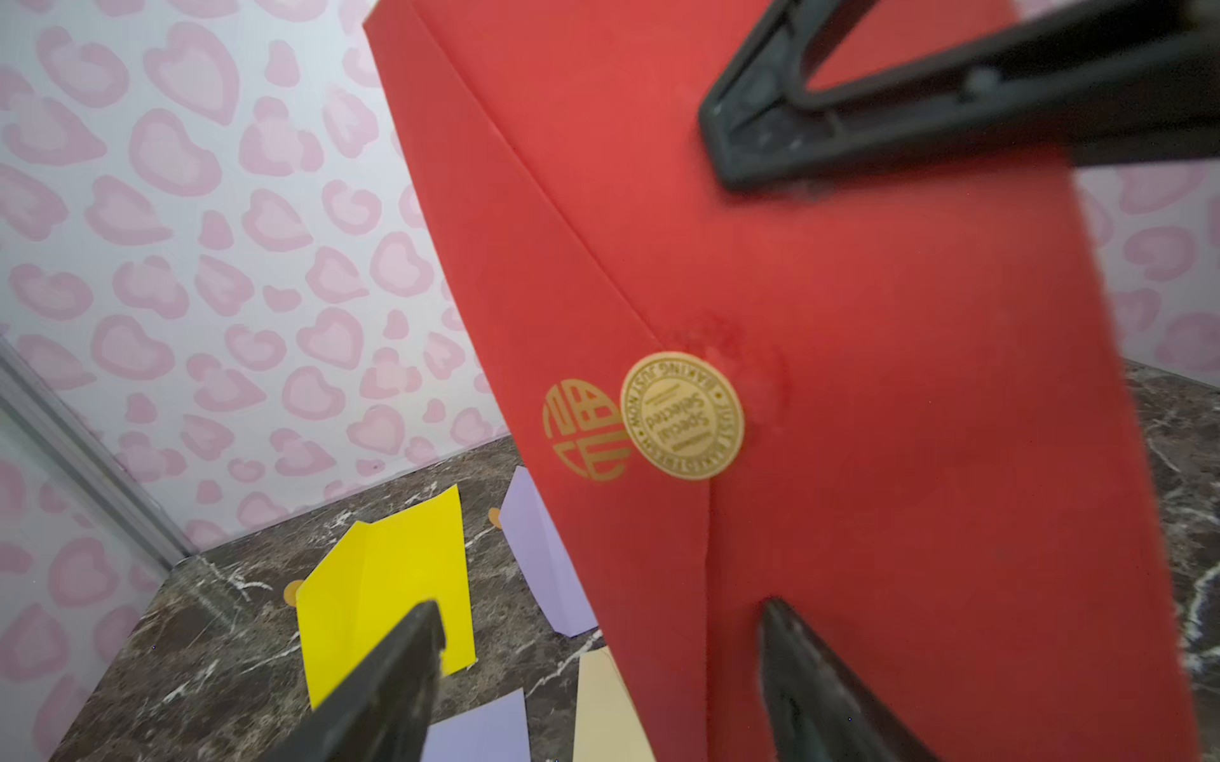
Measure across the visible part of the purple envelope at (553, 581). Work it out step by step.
Actual size: about 16.5 cm
Opposite edges: (509, 486), (578, 634)
Size in the image = sqrt((578 - 509)^2 + (634 - 486)^2) = 163 px
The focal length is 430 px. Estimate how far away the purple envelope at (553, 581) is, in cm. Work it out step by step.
Depth = focal length * actual size / size in the image = 430 * 16.5 / 163 = 43.5 cm
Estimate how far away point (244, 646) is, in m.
0.411
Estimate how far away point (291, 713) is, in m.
0.351
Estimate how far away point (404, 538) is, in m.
0.479
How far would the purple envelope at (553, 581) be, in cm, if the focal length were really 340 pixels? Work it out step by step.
Depth = focal length * actual size / size in the image = 340 * 16.5 / 163 = 34.4 cm
